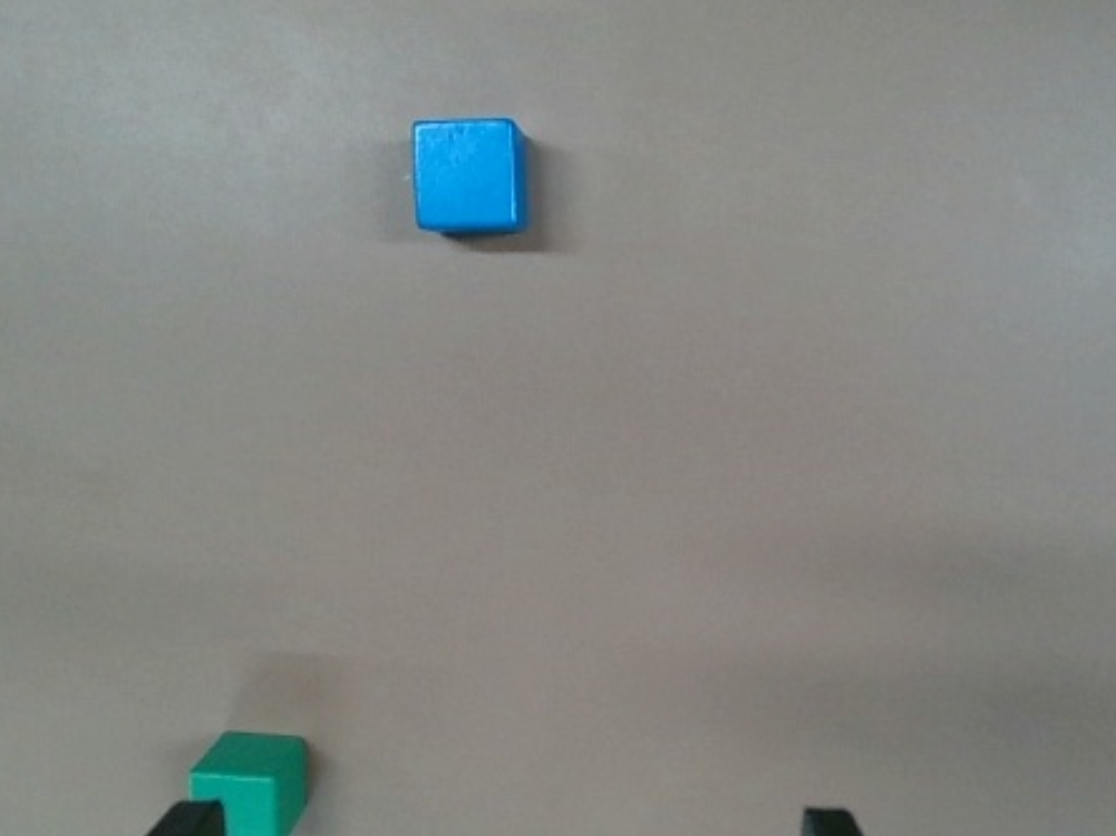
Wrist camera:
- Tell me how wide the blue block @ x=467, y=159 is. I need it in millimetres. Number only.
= 53
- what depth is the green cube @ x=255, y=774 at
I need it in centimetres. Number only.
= 54.5
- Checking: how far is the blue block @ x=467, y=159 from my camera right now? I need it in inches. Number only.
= 18.1
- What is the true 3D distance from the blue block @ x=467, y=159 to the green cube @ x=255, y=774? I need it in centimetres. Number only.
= 35.2
